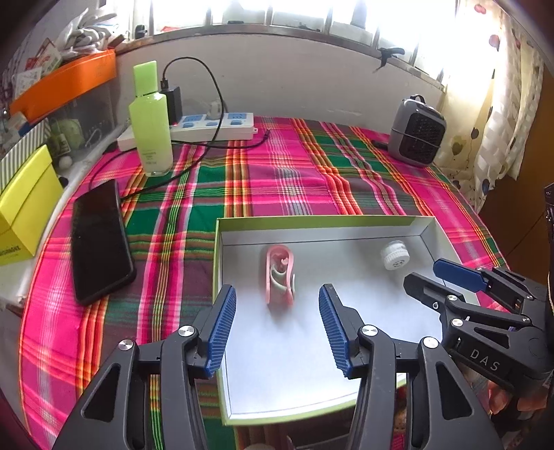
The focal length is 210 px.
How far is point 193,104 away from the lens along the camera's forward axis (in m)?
0.42

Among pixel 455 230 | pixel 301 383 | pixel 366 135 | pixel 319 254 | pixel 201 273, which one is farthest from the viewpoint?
pixel 366 135

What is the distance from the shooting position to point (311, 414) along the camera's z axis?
84 millimetres

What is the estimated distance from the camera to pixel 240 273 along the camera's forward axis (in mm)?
176

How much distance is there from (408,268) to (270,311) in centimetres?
15.3

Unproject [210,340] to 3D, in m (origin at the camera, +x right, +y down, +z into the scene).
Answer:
(-0.026, 0.041, 0.073)

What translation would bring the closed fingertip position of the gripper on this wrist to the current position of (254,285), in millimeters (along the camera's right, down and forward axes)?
(-18, 6, 39)

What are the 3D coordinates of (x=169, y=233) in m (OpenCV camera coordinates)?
(-0.107, -0.002, 0.194)

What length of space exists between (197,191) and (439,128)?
444 millimetres

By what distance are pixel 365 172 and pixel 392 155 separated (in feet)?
0.43

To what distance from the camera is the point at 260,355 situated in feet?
0.44

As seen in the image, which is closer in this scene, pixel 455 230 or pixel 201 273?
pixel 201 273

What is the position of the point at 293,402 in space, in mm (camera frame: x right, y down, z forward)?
(12, 116, 114)

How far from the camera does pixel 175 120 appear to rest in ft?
0.99

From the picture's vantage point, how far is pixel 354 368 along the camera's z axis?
0.06 metres

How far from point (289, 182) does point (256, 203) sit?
0.191 ft

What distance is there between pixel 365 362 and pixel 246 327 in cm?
10.3

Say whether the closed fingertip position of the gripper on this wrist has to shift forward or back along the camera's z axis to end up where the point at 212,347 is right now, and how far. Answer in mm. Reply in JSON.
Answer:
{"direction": "back", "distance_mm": 59}

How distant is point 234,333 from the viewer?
143 mm

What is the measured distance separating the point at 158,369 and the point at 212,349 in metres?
0.03

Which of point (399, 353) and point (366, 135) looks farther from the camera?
point (366, 135)

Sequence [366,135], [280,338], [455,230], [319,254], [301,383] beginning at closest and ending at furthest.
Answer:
[301,383]
[280,338]
[319,254]
[455,230]
[366,135]

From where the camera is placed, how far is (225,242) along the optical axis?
0.613ft

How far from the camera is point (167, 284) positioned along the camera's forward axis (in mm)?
163

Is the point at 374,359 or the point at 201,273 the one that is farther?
the point at 201,273

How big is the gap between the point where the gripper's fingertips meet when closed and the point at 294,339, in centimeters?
4.8

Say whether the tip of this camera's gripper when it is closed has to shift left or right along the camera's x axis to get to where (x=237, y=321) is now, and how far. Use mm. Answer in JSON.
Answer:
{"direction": "left", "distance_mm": 29}
